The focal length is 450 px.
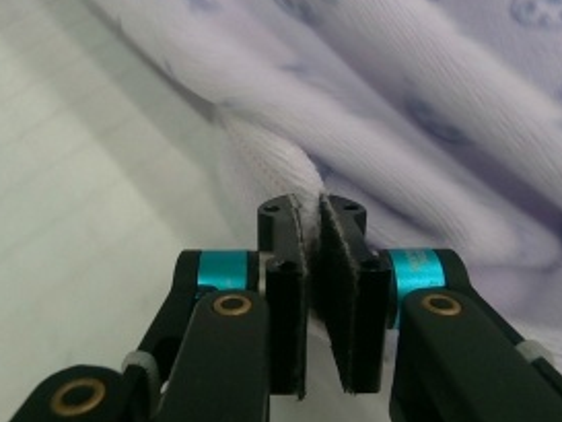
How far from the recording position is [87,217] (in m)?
0.133

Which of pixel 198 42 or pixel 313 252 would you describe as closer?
pixel 313 252

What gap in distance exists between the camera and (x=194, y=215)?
0.132 m

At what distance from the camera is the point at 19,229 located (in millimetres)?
131

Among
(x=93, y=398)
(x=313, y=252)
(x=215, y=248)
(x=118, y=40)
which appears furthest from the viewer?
(x=118, y=40)

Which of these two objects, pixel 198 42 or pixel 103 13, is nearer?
pixel 198 42

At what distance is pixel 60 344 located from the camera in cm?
11.4

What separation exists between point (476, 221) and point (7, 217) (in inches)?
5.17

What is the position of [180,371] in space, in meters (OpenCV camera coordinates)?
(-0.013, 0.020, 0.055)

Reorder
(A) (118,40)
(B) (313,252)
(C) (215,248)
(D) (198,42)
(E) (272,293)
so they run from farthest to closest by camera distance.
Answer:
(A) (118,40)
(D) (198,42)
(C) (215,248)
(B) (313,252)
(E) (272,293)

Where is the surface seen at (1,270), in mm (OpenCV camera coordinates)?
(-81, 17, 125)

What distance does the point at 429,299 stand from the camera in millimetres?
72

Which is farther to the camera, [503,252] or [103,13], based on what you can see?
[103,13]

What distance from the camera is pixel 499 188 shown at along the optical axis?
10.4 cm

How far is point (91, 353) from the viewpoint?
0.371 ft

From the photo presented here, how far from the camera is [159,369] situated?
0.224ft

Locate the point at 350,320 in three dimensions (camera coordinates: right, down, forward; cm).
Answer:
(1.2, 1.9, 7.7)

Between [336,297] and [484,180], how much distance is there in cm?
4.8

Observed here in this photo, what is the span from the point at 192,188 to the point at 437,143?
7.1cm

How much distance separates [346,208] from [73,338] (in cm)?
7.9

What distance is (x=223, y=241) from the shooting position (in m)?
0.119

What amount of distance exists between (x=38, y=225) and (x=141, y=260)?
0.116 feet

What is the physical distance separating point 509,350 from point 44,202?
13.0 cm
